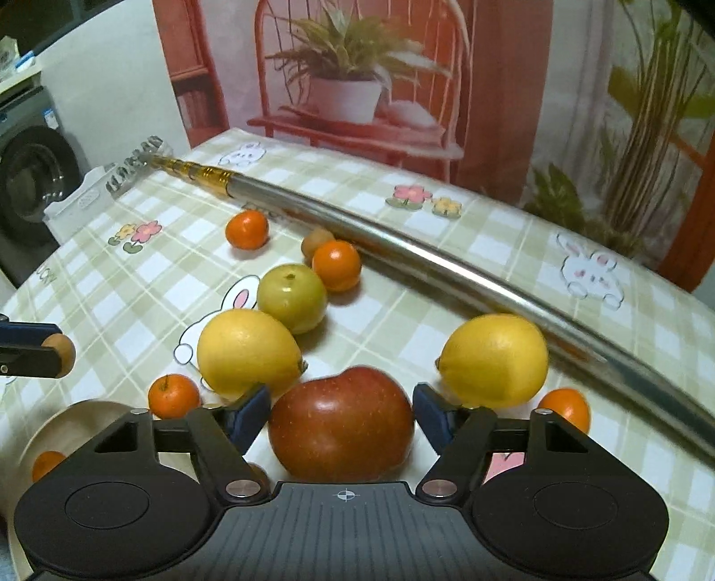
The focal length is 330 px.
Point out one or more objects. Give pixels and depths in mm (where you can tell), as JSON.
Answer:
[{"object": "green fruit", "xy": [292, 297], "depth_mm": 206}, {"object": "washing machine", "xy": [31, 188]}, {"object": "red apple", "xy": [342, 425], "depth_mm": 119}, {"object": "long steel pole", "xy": [403, 250], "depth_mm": 246}]

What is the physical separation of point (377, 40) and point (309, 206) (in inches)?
14.40

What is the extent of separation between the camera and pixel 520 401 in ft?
0.533

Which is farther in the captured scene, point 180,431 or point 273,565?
point 180,431

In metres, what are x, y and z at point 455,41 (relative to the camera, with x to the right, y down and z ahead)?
(0.162, -0.394, 0.345)

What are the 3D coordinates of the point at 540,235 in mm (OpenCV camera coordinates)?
(199, -79, 291)

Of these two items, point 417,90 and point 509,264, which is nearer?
point 509,264

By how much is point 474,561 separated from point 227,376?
0.519ft

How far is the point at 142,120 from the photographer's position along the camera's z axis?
100.2cm

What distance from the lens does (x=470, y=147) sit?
47.6cm

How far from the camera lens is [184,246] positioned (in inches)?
12.29

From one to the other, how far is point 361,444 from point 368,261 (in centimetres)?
18.2

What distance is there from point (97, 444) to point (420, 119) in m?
0.582

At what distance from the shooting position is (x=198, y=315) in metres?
0.254

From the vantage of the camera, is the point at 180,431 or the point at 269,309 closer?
the point at 180,431

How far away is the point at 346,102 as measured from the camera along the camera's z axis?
1.704 ft

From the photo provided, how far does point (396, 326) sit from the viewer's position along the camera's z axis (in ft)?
0.768

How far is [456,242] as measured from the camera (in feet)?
0.940
